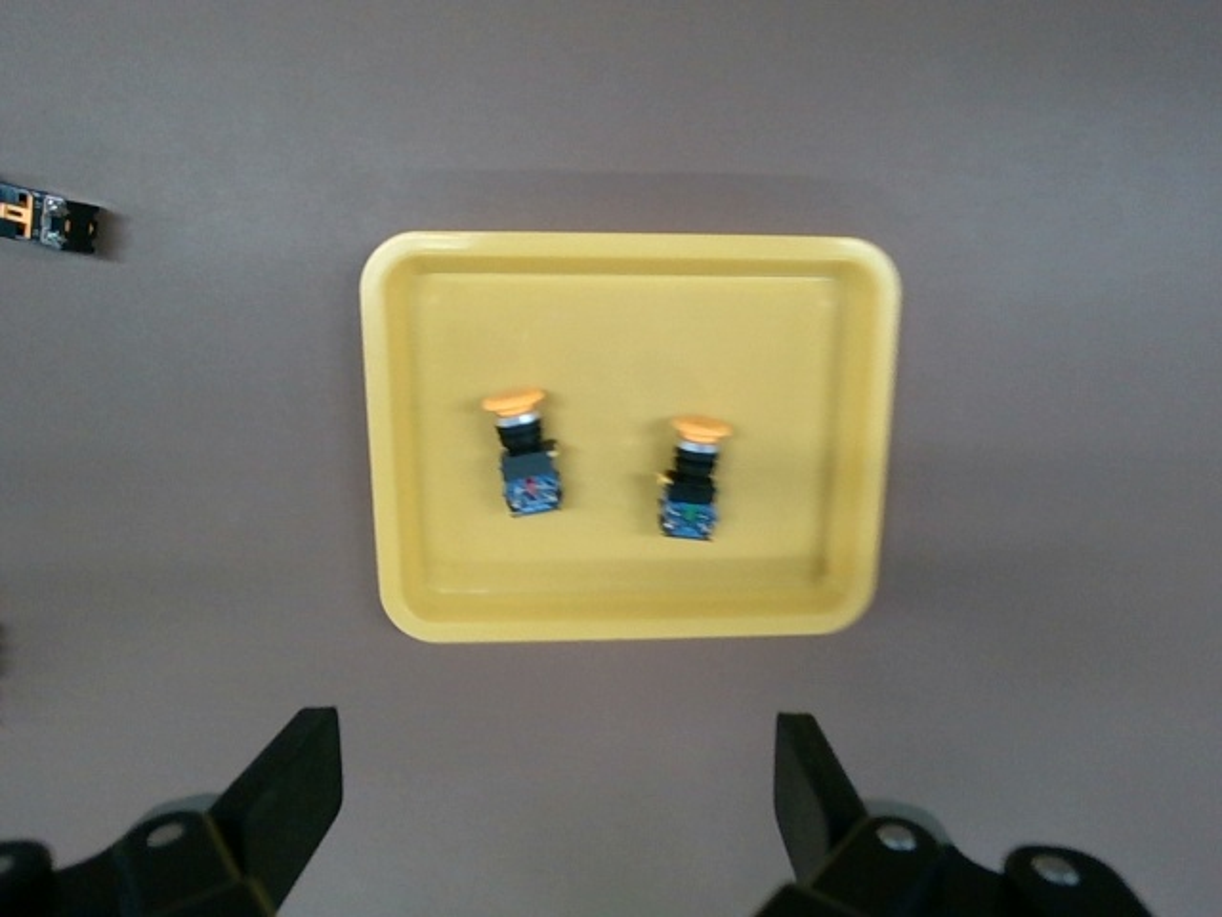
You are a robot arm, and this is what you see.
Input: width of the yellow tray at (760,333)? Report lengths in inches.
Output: 13.1 inches.
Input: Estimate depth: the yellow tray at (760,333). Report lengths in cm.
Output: 49.0 centimetres.
